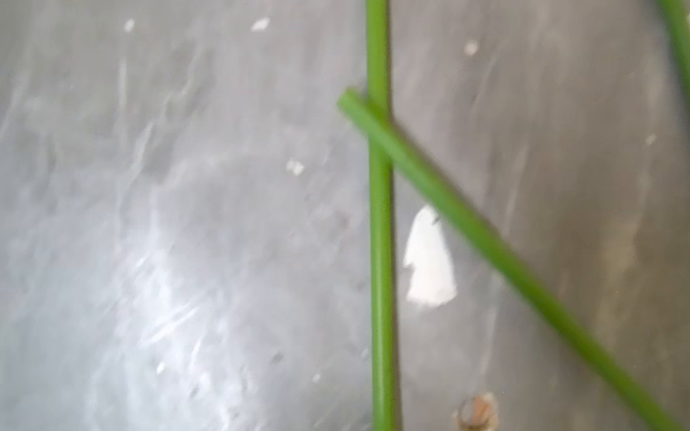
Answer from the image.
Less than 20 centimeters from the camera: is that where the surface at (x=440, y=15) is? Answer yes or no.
Yes.

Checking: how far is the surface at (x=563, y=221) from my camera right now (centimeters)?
9.7

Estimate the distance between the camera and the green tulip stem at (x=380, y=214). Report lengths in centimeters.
9.7

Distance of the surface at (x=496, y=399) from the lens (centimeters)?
9.3

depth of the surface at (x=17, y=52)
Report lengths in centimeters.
10.4

